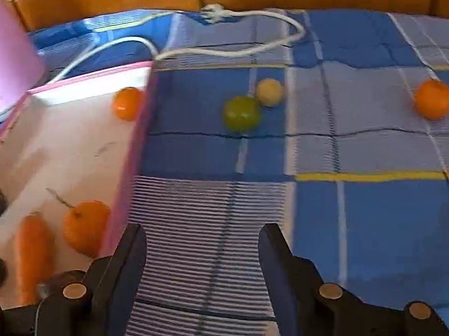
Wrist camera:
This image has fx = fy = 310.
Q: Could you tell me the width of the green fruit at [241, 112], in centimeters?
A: Around 3.3 cm, I'd say.
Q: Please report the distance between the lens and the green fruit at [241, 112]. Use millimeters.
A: Around 263 mm.
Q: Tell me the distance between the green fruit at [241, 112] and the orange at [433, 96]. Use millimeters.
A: Approximately 177 mm.
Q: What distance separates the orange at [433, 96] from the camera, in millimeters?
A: Approximately 217 mm.
